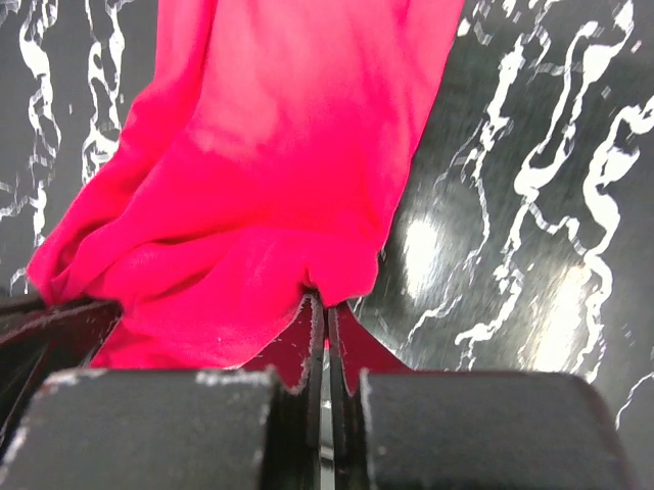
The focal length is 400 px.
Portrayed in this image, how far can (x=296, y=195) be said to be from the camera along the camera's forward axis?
23.9cm

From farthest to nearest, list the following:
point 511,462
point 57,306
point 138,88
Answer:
point 138,88
point 57,306
point 511,462

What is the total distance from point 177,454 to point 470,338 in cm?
25.0

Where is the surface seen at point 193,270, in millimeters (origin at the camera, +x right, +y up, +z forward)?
(-59, -9, 172)

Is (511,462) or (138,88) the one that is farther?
(138,88)

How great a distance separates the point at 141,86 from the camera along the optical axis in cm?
27.0

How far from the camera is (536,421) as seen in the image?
3.1 centimetres

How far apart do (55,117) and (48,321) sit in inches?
8.33

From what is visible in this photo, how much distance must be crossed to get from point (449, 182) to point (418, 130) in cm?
3.7

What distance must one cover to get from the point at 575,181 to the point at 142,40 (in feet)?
0.965

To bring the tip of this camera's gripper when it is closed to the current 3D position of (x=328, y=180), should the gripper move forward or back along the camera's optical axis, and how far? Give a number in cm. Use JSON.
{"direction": "forward", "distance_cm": 8.9}

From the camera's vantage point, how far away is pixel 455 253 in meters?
0.253

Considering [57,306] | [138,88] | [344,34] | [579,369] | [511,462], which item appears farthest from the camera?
[138,88]

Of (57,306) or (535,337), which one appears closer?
(57,306)

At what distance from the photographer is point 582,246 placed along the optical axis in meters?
0.242

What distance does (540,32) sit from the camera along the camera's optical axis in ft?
0.774

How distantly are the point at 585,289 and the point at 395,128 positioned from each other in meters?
0.153

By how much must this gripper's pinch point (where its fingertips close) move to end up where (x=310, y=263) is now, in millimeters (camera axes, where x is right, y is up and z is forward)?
(-6, 14, 5)

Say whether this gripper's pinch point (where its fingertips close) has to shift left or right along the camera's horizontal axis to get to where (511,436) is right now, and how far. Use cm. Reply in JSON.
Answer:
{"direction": "right", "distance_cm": 1.6}

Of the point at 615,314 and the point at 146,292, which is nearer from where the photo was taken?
the point at 146,292

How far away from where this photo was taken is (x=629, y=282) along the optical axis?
24.0 centimetres

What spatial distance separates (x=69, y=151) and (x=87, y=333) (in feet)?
0.609

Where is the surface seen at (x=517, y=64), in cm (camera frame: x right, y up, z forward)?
(11.2, 11.1, 23.9)

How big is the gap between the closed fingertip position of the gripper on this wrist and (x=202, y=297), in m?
0.055

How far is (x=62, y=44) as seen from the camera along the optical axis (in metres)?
0.275

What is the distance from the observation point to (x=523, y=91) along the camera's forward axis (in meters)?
0.240

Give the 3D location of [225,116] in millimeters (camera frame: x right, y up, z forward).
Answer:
(-63, 78, 236)
